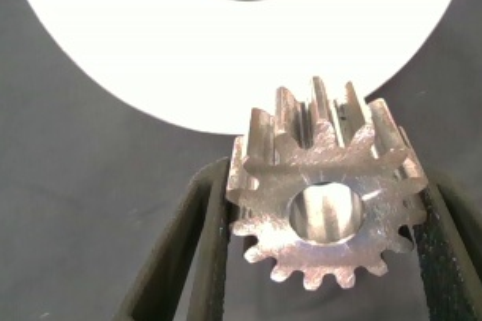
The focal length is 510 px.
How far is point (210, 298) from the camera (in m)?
0.08
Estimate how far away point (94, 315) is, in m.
0.22
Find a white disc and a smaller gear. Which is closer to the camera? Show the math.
White disc: at (87, 22), depth ≈ 15.8 cm
Smaller gear: at (321, 201), depth ≈ 11.3 cm
Depths: 11.3 < 15.8
Closer to the camera: smaller gear
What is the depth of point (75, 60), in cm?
16.9
